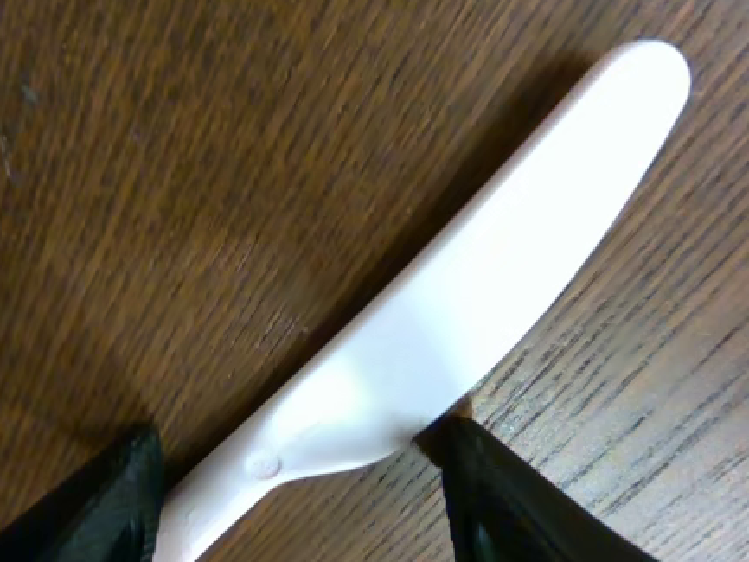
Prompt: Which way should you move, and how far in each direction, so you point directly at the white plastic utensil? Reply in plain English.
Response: The end effector points straight at the white plastic utensil after shifting 2.2 cm right and 2.9 cm up.

